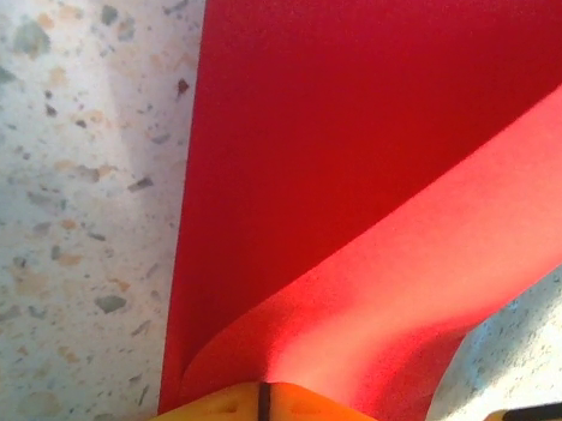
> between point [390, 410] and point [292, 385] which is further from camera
Between point [390, 410] and point [292, 385], the greater distance from the camera belongs to point [390, 410].
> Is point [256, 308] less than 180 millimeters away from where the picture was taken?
Yes
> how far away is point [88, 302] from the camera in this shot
Judging by eye, point [88, 302] is 63 millimeters from the camera.
